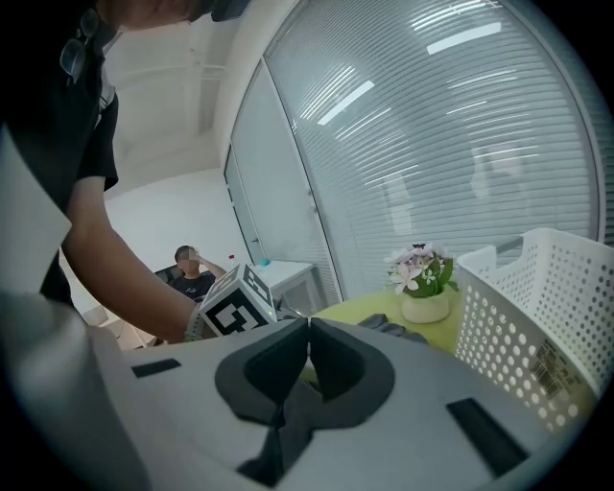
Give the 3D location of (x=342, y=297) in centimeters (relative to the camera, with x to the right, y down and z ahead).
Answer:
(20.6, 32.0, 83.9)

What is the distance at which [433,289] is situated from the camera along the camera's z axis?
0.27 metres

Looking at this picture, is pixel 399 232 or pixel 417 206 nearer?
pixel 417 206

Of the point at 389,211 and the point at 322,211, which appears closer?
the point at 389,211

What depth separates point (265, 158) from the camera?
0.98 m

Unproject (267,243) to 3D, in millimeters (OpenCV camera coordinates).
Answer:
(-421, -19, 1470)

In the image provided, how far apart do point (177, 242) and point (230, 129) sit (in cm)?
179.2

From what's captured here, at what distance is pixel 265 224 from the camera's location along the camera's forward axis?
1348 mm

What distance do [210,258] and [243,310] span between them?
243.9cm

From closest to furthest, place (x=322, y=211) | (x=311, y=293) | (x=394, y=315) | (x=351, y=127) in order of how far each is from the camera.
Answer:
(x=394, y=315) < (x=351, y=127) < (x=322, y=211) < (x=311, y=293)

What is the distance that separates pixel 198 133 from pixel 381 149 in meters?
3.19

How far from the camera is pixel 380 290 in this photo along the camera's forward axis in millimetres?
630

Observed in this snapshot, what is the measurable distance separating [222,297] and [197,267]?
123.0 centimetres

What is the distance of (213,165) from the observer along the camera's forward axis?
2067 mm

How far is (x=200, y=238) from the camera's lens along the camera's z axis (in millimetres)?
2004

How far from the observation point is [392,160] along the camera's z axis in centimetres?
40.7

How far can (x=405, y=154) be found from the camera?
0.37 m

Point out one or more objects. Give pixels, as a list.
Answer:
- basket (529,326)
